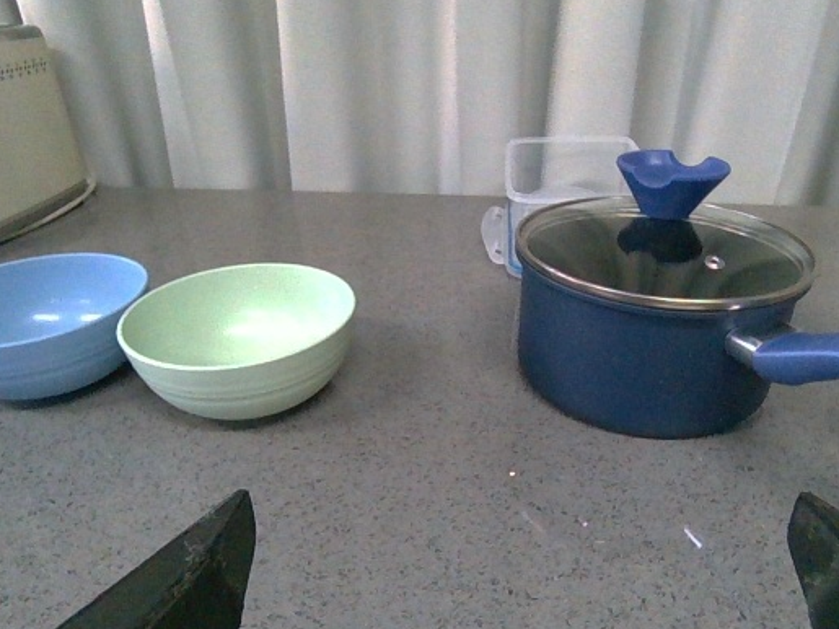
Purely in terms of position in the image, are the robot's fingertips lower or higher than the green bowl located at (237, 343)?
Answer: lower
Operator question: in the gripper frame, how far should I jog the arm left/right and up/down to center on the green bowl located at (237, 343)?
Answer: left by 6.3 in, down by 5.5 in
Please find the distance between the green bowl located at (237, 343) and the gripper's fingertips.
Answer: about 14.9 in
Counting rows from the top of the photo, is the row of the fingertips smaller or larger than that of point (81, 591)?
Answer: smaller
